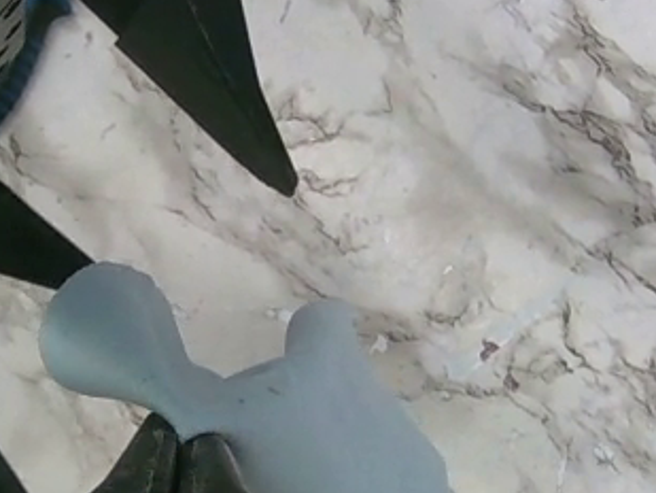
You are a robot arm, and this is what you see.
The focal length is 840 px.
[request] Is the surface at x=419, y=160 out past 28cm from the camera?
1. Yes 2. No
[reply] 1
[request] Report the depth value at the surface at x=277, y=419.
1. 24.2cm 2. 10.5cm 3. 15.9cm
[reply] 3
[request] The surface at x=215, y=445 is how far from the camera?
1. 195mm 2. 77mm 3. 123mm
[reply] 3
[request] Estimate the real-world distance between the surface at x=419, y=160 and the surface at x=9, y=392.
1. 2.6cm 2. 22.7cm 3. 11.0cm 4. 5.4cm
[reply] 2
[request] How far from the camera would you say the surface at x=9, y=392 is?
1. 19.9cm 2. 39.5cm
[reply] 2
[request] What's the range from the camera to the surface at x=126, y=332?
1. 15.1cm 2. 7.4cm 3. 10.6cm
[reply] 1
